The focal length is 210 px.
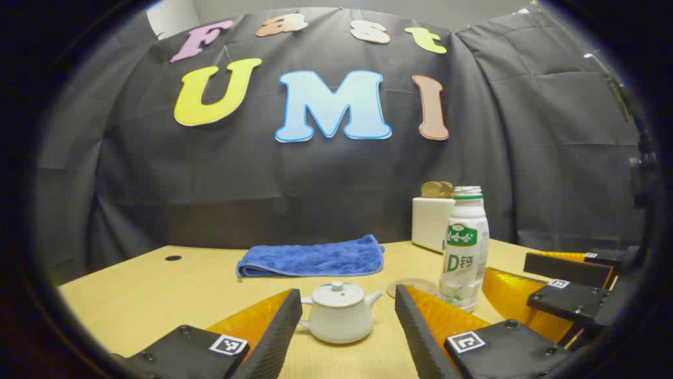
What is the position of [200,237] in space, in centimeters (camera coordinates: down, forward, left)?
(18.9, 64.5, 50.3)

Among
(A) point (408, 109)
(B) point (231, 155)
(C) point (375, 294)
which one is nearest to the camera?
(C) point (375, 294)

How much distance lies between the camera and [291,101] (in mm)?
695

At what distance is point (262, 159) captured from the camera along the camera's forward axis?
2.203ft

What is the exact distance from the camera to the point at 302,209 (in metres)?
0.69

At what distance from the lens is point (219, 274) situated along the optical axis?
0.42 m

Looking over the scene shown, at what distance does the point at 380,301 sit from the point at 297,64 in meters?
0.93

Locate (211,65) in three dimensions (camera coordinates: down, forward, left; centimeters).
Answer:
(-62.7, 64.5, 55.8)

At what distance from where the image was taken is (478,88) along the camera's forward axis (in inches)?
26.46

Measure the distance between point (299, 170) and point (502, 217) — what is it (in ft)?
2.54

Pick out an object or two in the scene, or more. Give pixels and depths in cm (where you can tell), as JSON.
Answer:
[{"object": "bottle", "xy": [464, 249], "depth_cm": 21.7}, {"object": "folded blue towel", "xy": [312, 258], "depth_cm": 49.7}, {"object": "small white teapot", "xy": [341, 313], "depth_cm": 19.9}, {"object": "round woven coaster", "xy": [412, 286]}]

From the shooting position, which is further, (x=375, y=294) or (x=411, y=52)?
(x=411, y=52)

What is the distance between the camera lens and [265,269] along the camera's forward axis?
0.44 meters

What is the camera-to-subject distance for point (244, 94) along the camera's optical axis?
649 mm

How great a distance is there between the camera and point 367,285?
1.270 ft

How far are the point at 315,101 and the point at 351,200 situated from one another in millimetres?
424

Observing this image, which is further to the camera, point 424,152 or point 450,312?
point 424,152

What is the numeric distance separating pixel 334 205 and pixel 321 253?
0.22 meters
